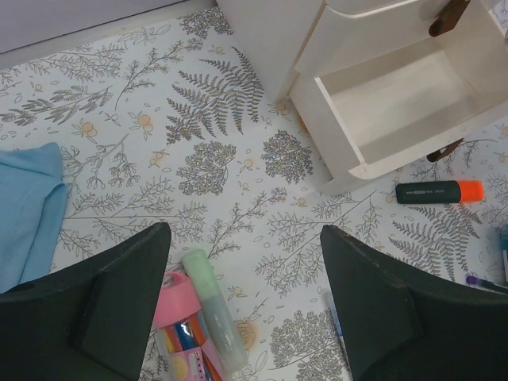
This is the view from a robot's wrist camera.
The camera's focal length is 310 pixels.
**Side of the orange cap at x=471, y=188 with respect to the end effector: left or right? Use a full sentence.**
In the photo, the orange cap at x=471, y=188 is found to the right of the gripper.

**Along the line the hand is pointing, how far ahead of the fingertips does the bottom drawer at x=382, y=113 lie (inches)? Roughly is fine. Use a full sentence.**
The fingertips would come level with the bottom drawer at x=382, y=113 after a forward move of 9 in.

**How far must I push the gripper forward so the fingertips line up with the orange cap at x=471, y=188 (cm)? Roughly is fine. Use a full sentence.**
In the gripper's forward direction, the gap from the tips to the orange cap at x=471, y=188 measures 16 cm.

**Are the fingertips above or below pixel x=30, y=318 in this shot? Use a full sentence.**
In the shot, the fingertips are above pixel x=30, y=318.

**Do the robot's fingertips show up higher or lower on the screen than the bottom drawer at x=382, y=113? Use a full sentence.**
The robot's fingertips are lower in the 2D image.

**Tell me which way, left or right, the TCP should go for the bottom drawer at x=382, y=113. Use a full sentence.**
To center on the bottom drawer at x=382, y=113, the arm must translate right.

